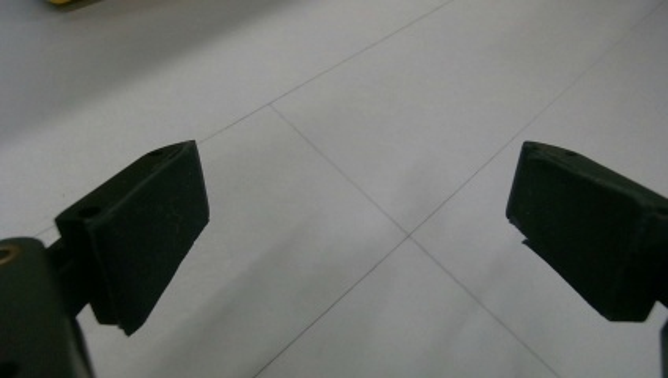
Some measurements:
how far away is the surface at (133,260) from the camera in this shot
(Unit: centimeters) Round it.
7
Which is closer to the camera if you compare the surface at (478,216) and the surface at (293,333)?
surface at (293,333)
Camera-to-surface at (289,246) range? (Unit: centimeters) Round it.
13
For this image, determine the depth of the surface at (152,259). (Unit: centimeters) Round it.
7
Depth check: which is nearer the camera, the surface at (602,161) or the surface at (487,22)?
surface at (602,161)
